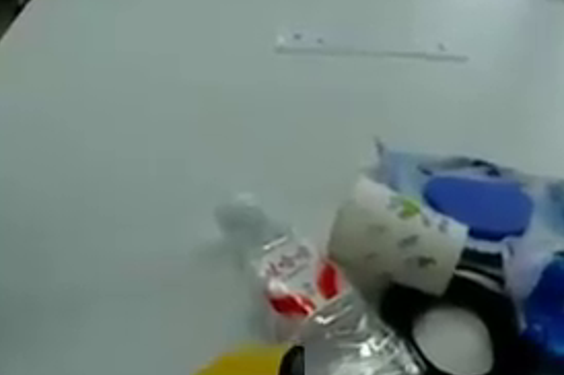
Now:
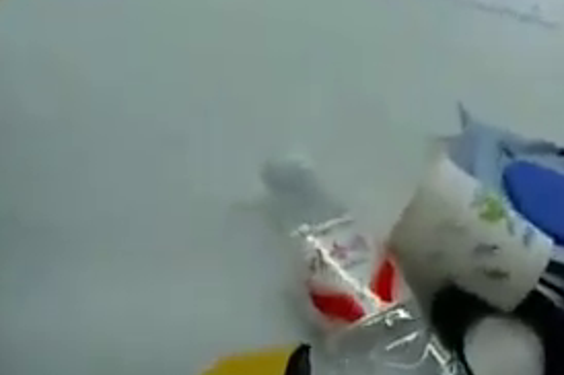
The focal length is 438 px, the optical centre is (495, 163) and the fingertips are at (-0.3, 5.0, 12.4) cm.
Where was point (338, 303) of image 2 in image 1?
[290, 303]
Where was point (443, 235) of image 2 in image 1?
[371, 237]
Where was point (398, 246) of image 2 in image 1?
[336, 253]
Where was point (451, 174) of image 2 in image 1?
[369, 187]
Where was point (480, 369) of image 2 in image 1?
[432, 352]
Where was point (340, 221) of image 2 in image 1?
[285, 239]
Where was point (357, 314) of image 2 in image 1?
[307, 310]
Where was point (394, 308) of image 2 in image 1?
[338, 301]
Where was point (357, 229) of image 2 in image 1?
[299, 241]
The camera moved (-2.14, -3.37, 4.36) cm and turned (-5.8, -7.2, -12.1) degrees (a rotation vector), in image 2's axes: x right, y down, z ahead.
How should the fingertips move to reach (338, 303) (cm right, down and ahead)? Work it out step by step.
Match in image 1: (290, 303)
Lens distortion: large, but it has little effect on this depth
With the camera's turn undone = (290, 303) rotated by (5.8, 7.2, 12.1) degrees = (339, 213)
Shift in y = 213 - 303 = -90 px
Pixels from centre = 213 - 163 = 50 px
Depth = (focal length × move down - pixels from centre × move ahead) / shift = (438 × (-3.37) - 50 × 4.36) / (-90) = (-1476.06 - 218) / (-90) = -1694.06 / (-90) = 18.8 cm
Right of the camera ≈ -7.4 cm
Down from the camera ≈ 6.6 cm
Offset = (right, down, depth) - fingertips = (-7.4, 6.6, 18.8) - (-0.3, 5.0, 12.4) = (-7.1, 1.6, 6.4) cm
Between the fingers? no
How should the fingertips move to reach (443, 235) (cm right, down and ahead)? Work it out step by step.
Match in image 1: (371, 237)
Lens distortion: small
With the camera's turn undone = (371, 237) rotated by (5.8, 7.2, 12.1) degrees = (422, 170)
Shift in y = 170 - 235 = -65 px
Pixels from centre = 170 - 163 = 7 px
Depth = (focal length × move down - pixels from centre × move ahead) / shift = (438 × (-3.37) - 7 × 4.36) / (-65) = (-1476.06 - 30.52) / (-65) = -1506.58 / (-65) = 23.2 cm
Right of the camera = (x - centre x) × depth / focal length = (443 - 495) × 23.2 / 438 = -2.8 cm
Down from the camera = (y - centre y) × depth / focal length = (235 - 163) × 23.2 / 438 = 3.8 cm
Offset = (right, down, depth) - fingertips = (-2.8, 3.8, 23.2) - (-0.3, 5.0, 12.4) = (-2.5, -1.2, 10.8) cm
Between the fingers? no
